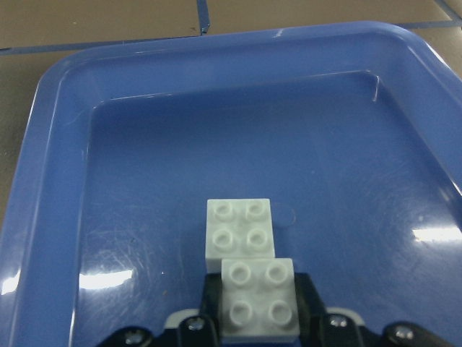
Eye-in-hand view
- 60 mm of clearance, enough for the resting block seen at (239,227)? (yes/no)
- yes
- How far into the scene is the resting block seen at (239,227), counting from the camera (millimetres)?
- The distance from the camera to the resting block seen at (239,227) is 161 mm.
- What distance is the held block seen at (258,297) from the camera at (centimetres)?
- From the lens, the held block seen at (258,297) is about 14.0 cm away.
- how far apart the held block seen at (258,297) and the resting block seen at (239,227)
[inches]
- The resting block seen at (239,227) lies at a distance from the held block seen at (258,297) of about 1.3 in.
